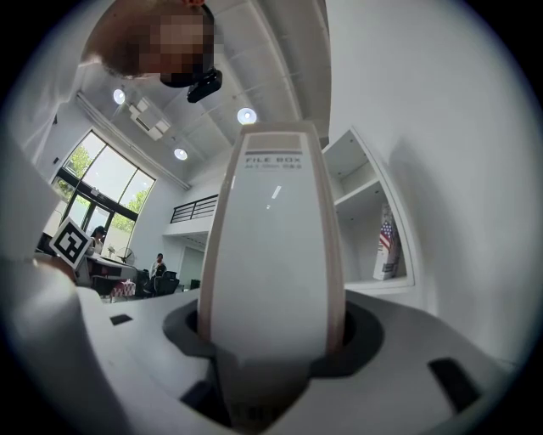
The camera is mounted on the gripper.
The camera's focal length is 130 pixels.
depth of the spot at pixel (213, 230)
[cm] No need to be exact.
Approx. 7 cm.
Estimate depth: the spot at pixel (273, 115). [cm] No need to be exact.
Approx. 392 cm.
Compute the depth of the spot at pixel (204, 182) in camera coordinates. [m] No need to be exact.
Approx. 4.78 m.
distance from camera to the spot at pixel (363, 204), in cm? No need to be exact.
Approx. 45 cm.
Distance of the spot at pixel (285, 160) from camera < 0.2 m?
Yes.
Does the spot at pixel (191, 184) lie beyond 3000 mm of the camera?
Yes.
